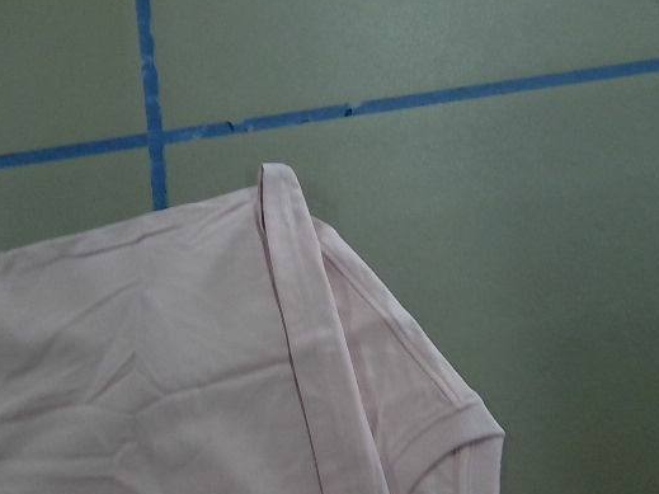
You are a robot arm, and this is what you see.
How far off is pixel (x=601, y=112) from whoever took this picture, in centimeters? Digits only. -> 38.5
I'd like the distance from the camera to pixel (x=362, y=135). I need it in centimeters. Digits only. -> 38.4
Based on this photo, what's the distance between pixel (x=569, y=437) and pixel (x=362, y=135), in centimeters? Digits only. -> 22.1
does pixel (x=492, y=414) sit further than 46 cm away from the lens
Answer yes or no. -> No
